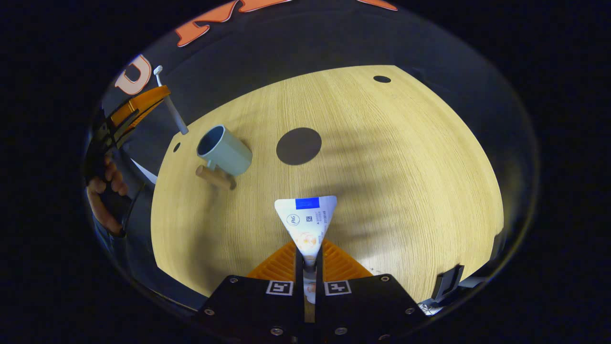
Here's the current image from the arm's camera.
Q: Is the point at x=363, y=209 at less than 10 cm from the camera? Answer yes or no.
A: no
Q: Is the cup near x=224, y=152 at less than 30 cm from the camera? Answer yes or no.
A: yes
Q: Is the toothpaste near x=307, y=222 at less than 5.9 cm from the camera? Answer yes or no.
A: no
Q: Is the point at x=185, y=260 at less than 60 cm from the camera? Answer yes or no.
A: yes
